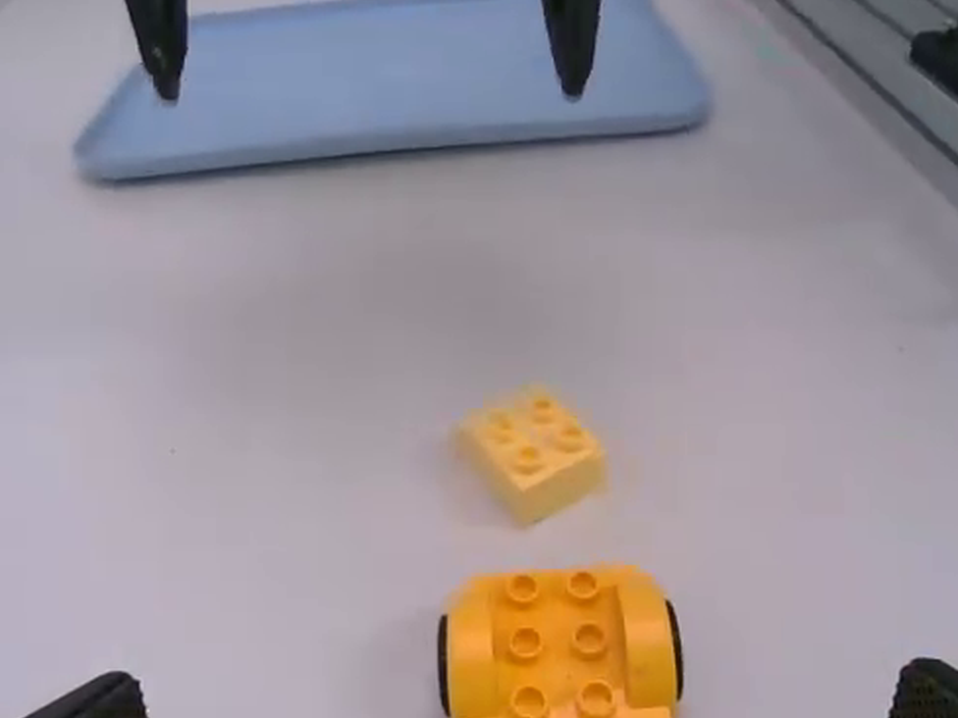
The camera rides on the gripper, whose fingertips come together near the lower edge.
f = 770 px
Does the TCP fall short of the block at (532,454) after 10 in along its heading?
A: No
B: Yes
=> A
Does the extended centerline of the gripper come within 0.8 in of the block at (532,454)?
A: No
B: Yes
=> A
